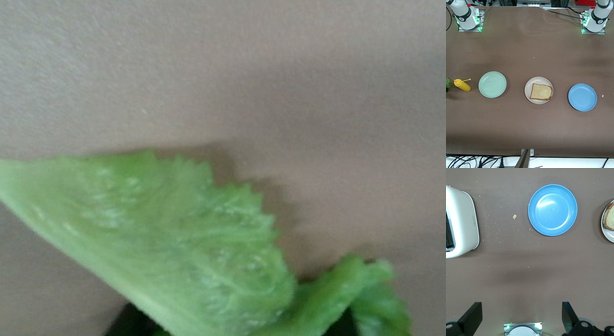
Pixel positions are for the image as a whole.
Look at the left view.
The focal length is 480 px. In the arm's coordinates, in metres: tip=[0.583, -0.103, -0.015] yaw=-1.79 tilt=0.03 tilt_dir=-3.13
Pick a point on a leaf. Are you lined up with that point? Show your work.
Leaf: at (207, 277)
Where the gripper would land: (240, 328)
Offset right in the picture ≈ -0.006 m
Offset up in the picture ≈ 0.032 m
Picture right, in the arm's axes = (cos(yaw), sin(yaw)) = (cos(-1.79), sin(-1.79)) = (-0.217, -0.976)
Picture up, in the arm's axes = (-sin(yaw), cos(yaw)) = (0.976, -0.217)
Move = offset right × picture right + offset up × picture up = -0.006 × (-0.217, -0.976) + 0.032 × (0.976, -0.217) = (0.033, -0.001) m
Target = tip + move = (0.583, -0.103) + (0.033, -0.001) = (0.616, -0.104) m
Distance to move = √(0.033² + (-0.001)²) = 0.033 m
Lined up (within 0.02 m)? 0.033 ≥ 0.02, so no
